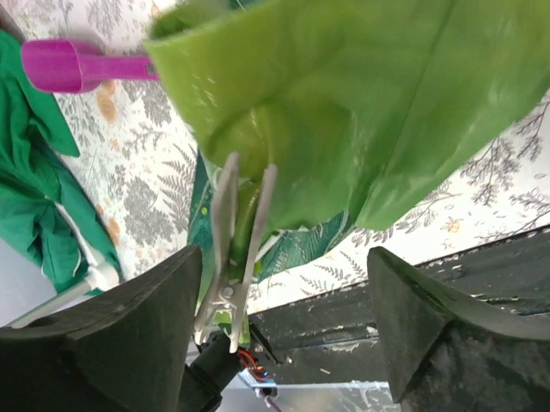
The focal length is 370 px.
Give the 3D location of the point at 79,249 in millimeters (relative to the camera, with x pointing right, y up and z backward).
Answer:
(-365, -81, -702)

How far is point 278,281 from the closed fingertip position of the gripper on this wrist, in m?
0.298

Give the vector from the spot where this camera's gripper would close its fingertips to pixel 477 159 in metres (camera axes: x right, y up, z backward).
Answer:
(0.130, 0.051, -0.092)

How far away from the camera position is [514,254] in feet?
0.831

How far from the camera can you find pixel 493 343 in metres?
0.059

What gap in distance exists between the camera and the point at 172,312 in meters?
0.115

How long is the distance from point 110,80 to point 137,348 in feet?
1.453

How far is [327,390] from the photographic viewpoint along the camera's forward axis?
482 millimetres

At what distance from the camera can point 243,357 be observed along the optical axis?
56.5cm

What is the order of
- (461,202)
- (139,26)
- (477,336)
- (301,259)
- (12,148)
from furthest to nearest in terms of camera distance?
1. (12,148)
2. (139,26)
3. (461,202)
4. (301,259)
5. (477,336)

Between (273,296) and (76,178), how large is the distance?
429 mm

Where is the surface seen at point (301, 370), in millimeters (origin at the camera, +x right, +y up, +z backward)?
(35, -222, -496)

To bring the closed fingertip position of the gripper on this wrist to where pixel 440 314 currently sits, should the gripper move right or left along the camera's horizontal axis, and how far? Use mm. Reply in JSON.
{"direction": "right", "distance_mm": 32}

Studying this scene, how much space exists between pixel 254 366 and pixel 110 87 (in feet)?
1.437

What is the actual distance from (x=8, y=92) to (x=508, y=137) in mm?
700

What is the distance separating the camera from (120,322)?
0.080 m

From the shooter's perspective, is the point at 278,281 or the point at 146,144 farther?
the point at 146,144

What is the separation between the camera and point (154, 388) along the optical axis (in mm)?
100

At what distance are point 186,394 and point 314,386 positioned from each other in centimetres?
17.4

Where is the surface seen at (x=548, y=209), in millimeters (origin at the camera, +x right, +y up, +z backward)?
(174, -2, -228)

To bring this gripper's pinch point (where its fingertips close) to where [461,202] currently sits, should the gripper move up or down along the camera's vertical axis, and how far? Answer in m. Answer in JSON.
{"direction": "up", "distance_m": 0.023}

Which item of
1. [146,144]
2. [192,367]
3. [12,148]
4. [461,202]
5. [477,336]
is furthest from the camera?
[12,148]

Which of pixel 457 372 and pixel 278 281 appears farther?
pixel 278 281

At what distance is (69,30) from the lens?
0.458 meters

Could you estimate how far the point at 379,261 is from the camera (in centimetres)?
13.3

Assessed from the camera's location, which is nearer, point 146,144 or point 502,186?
point 502,186

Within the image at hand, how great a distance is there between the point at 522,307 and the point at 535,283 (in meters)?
0.026
